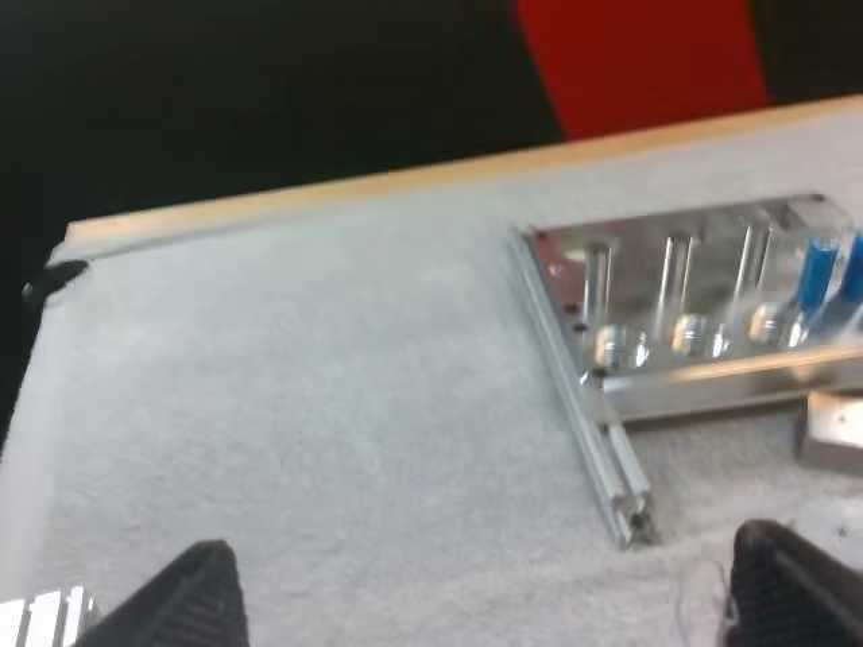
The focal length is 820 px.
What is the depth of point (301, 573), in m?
0.477
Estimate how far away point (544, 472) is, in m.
0.524
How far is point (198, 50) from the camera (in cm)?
102.3
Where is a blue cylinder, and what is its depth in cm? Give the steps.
Location: (823, 250)
Endpoints: (806, 313), (825, 239)
Size in the image = √((825 − 806)² + (313 − 239)²) = 76 px
Real size ≈ 5.0 cm
Depth = focal length × real size / size in the image = 820 × 5.0 / 76 = 53.9 cm
